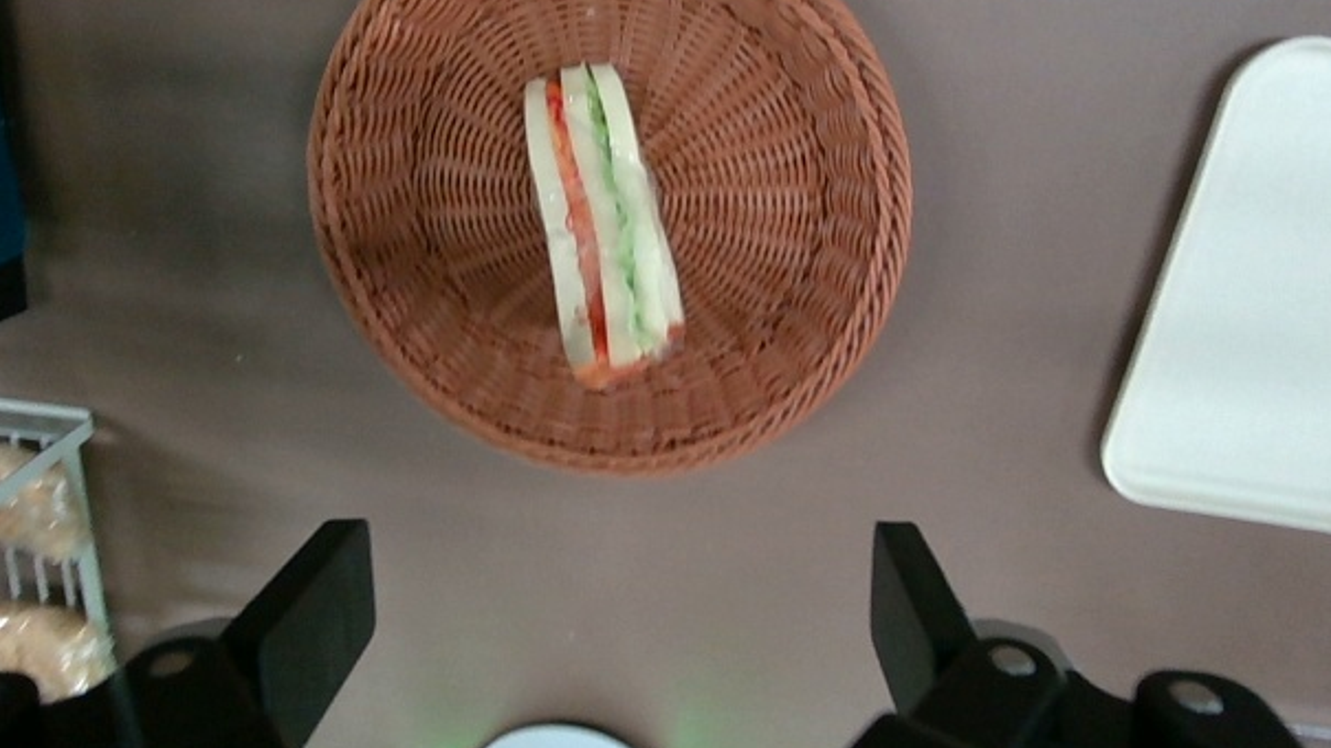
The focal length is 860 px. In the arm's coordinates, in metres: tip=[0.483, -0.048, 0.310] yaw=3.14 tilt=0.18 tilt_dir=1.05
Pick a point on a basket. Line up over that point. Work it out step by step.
Basket: at (771, 137)
Going straight down, the gripper lands at: (714, 184)
Gap right in the image ~ 0.028 m
Gap up in the image ~ 0.024 m
Image right, in the arm's axes = (cos(yaw), sin(yaw)) = (cos(3.14), sin(3.14)) = (-1.000, 0.002)
Image up, in the arm's axes = (-sin(yaw), cos(yaw)) = (-0.002, -1.000)
Move = gap right * image right + gap up * image up = 0.028 * (-1.000, 0.002) + 0.024 * (-0.002, -1.000) = (-0.028, -0.024) m
New position = tip + move = (0.483, -0.048) + (-0.028, -0.024) = (0.455, -0.072) m
Length of the move = sqrt((-0.028)**2 + (-0.024)**2) = 0.037 m
Lined up before moving (within 0.02 m)? 0.037 >= 0.02, so no
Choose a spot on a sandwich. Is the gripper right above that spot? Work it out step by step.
Sandwich: at (610, 254)
Going straight down, the gripper lands at: (714, 184)
Gap right in the image ~ -0.041 m
Gap up in the image ~ -0.012 m
Image right, in the arm's axes = (cos(yaw), sin(yaw)) = (cos(3.14), sin(3.14)) = (-1.000, 0.002)
Image up, in the arm's axes = (-sin(yaw), cos(yaw)) = (-0.002, -1.000)
Move = gap right * image right + gap up * image up = -0.041 * (-1.000, 0.002) + (-0.012) * (-0.002, -1.000) = (0.041, 0.012) m
New position = tip + move = (0.483, -0.048) + (0.041, 0.012) = (0.524, -0.036) m
Length of the move = sqrt(0.041**2 + 0.012**2) = 0.043 m
Lined up (within 0.02 m)? 0.043 >= 0.02, so no
